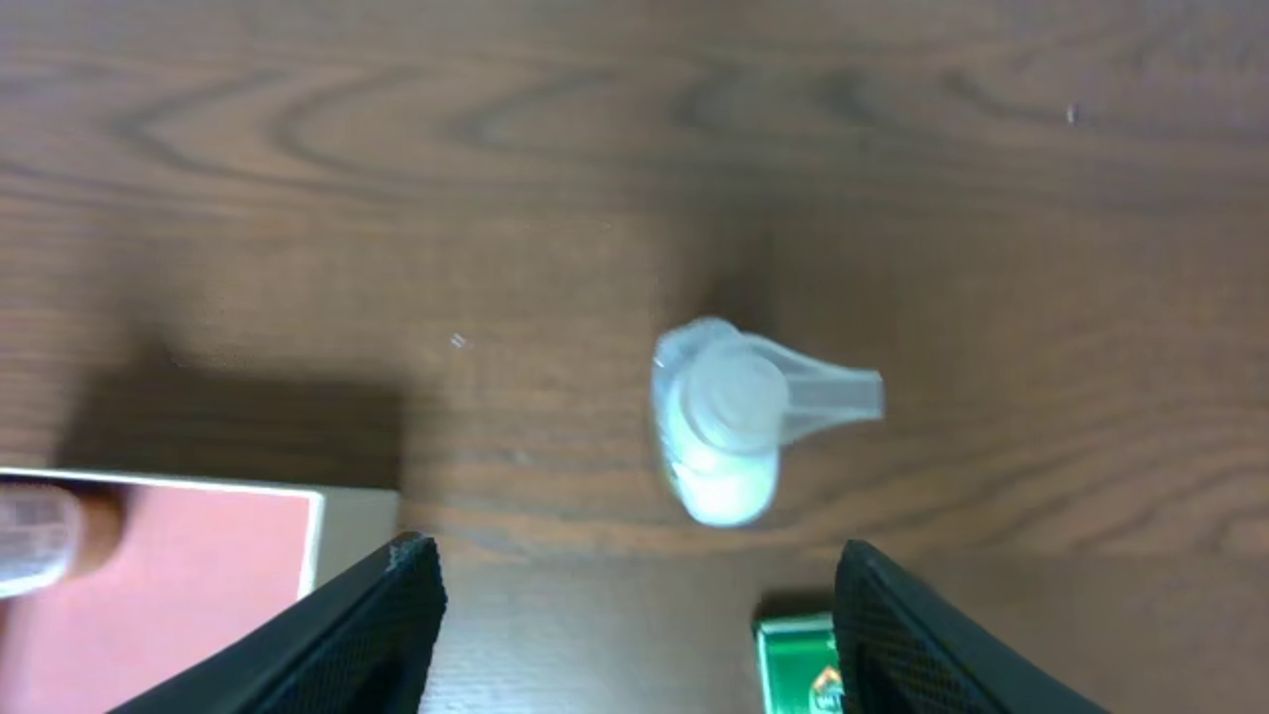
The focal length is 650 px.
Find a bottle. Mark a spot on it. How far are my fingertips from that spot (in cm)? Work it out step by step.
Where the fingertips would meet: at (627, 590), depth ≈ 9.5 cm
Bottle: at (60, 524), depth ≈ 29.7 cm
Ahead = object depth − fingertip depth = 29.7 − 9.5 = 20.2 cm
Right of the fingertips ≈ -26.4 cm
Down from the fingertips ≈ 4.5 cm
Distance = √(ahead² + right² + down²) = √(20.2² + (-26.4)² + 4.5²) = 33.5 cm
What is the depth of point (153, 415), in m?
0.343
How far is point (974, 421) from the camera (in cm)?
34.7
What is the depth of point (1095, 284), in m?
0.364
